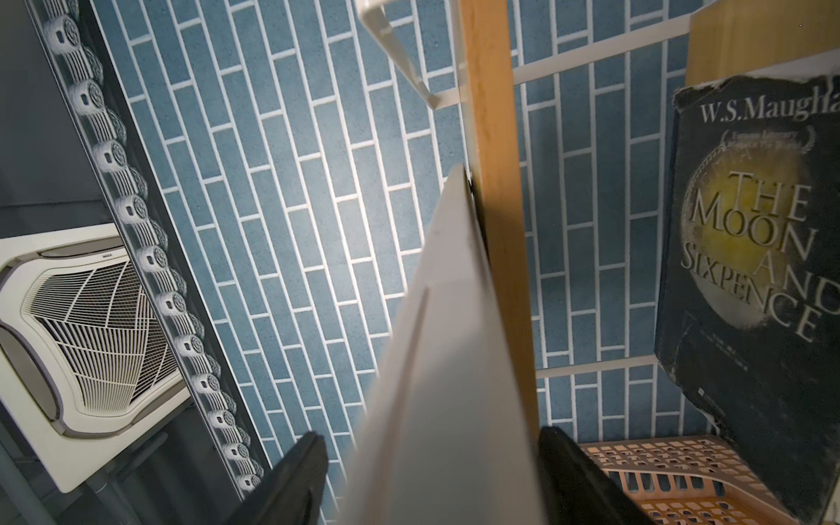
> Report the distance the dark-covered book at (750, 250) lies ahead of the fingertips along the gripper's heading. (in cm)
10.0 cm
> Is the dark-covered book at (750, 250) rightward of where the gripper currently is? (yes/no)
yes
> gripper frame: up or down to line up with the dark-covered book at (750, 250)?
up
